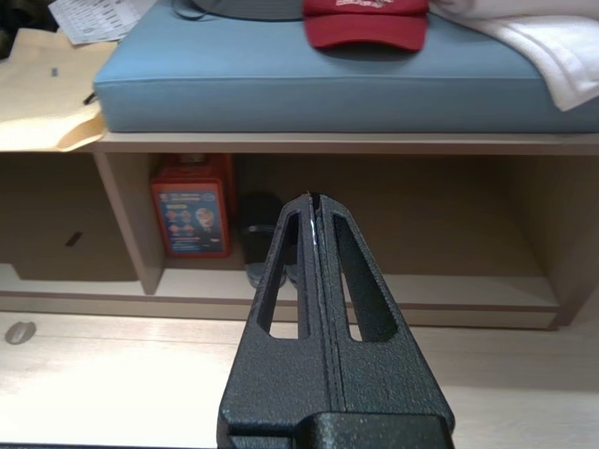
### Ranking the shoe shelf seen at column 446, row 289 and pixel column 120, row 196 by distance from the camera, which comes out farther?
the shoe shelf seen at column 446, row 289

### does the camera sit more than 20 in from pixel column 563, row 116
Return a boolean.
true

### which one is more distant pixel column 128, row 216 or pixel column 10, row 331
pixel column 10, row 331

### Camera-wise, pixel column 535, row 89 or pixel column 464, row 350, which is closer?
pixel column 535, row 89

